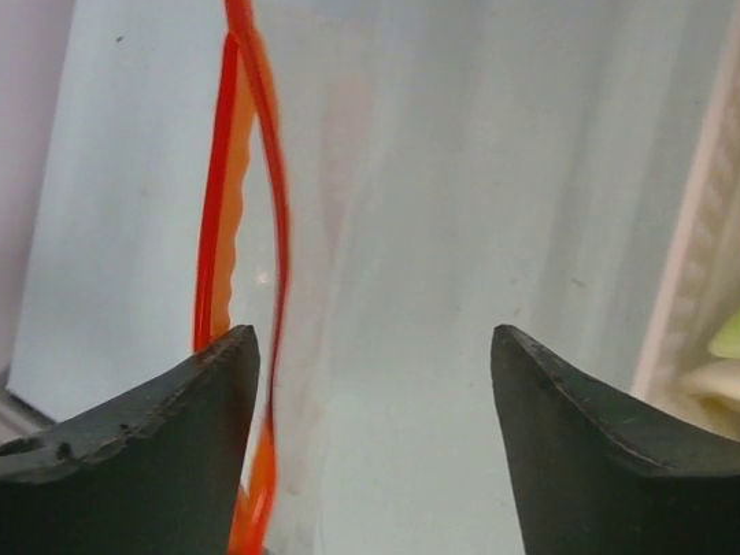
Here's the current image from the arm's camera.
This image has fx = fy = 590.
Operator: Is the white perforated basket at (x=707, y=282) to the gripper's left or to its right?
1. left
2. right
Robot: 2
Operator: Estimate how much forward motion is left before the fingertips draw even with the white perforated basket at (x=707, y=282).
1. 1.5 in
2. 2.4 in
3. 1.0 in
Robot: 2
